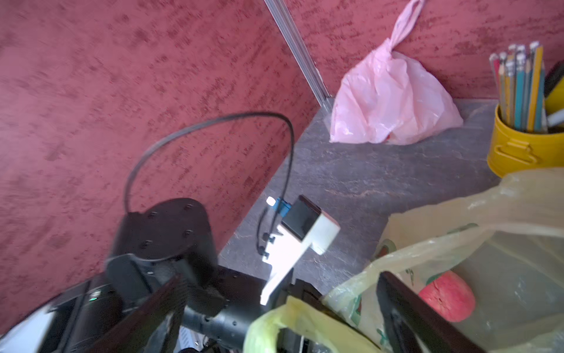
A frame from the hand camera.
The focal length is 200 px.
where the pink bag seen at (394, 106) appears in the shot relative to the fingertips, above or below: above
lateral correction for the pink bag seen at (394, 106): right
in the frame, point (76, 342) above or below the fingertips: below
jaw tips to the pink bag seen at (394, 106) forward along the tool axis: 32.3 centimeters
